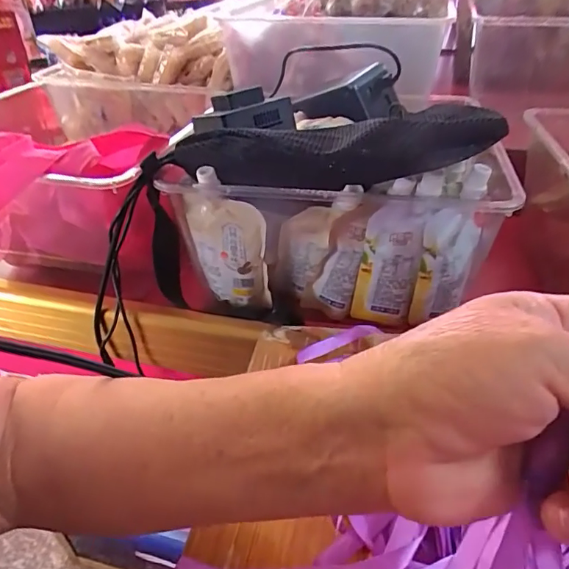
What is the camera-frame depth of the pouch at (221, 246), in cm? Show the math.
Edges: (209, 166), (252, 306)
Physical span across the view ≈ 13.1 cm
Span in the image = √((252 - 209)² + (306 - 166)²) = 146 px
Focal length ≈ 480 px
Distance from the camera = focal length × physical span / span in the image = 480 × 13.1 / 146 = 43.1 cm
